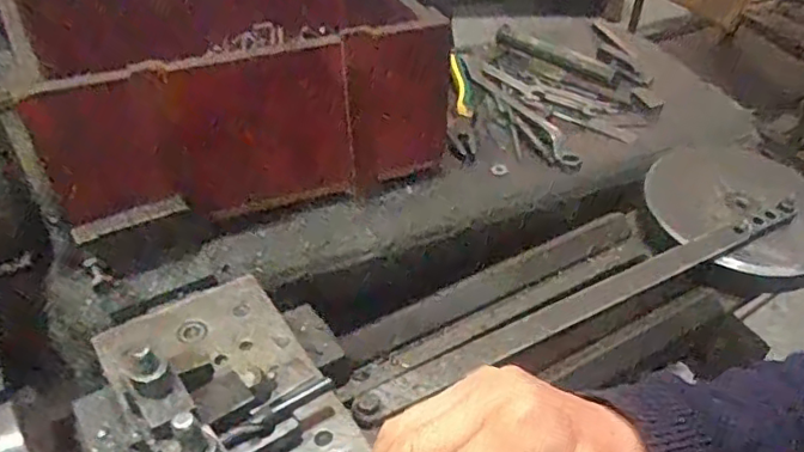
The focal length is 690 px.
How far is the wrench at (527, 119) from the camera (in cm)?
81.7
